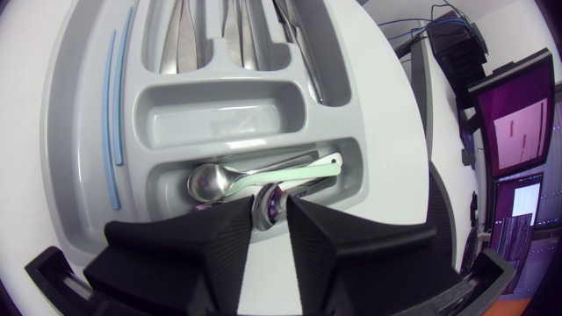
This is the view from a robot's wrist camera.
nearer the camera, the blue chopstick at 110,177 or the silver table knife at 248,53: the blue chopstick
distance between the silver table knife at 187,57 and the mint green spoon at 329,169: 175mm
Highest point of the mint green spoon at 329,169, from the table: 18mm
